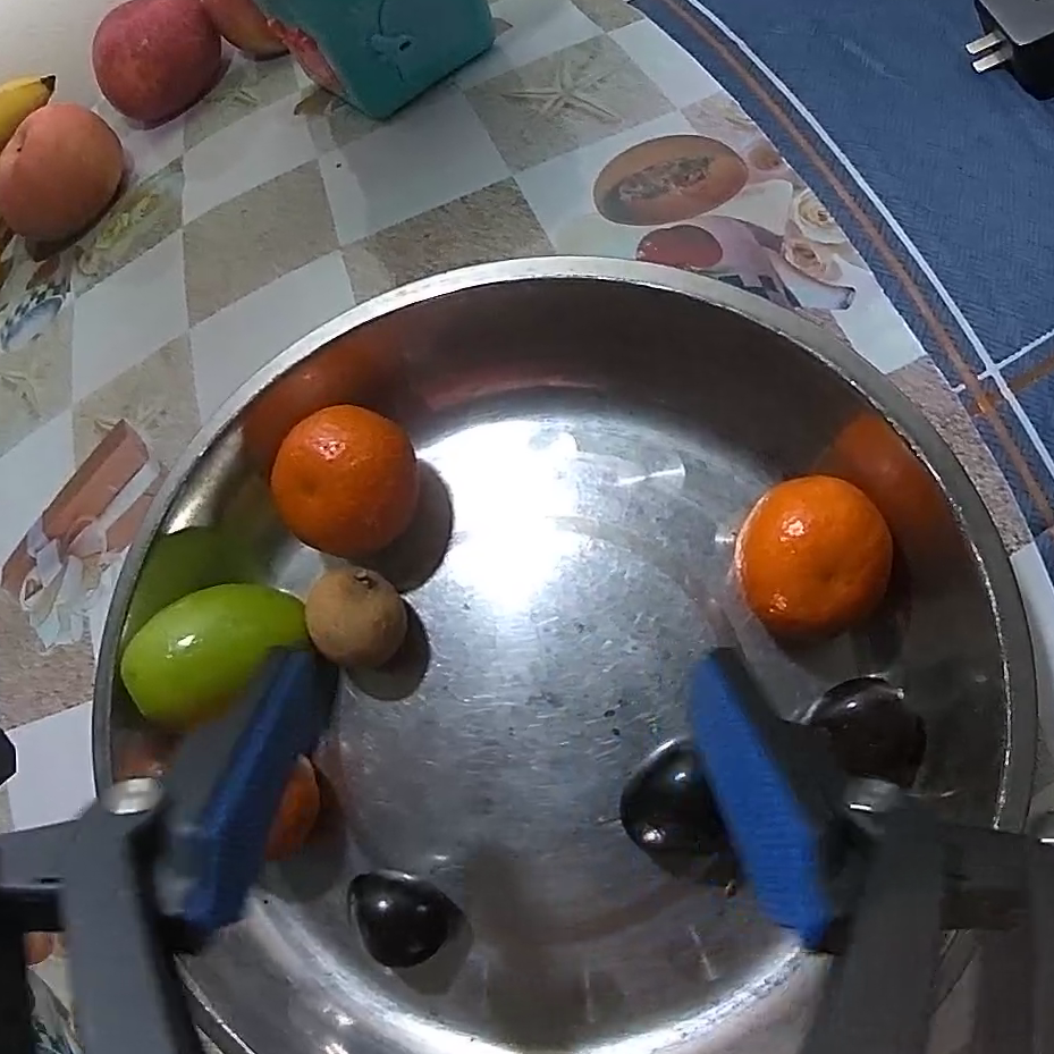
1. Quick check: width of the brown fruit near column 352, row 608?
Around 2.7 cm
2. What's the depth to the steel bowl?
Around 19.2 cm
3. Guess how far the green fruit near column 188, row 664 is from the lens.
Around 16.2 cm
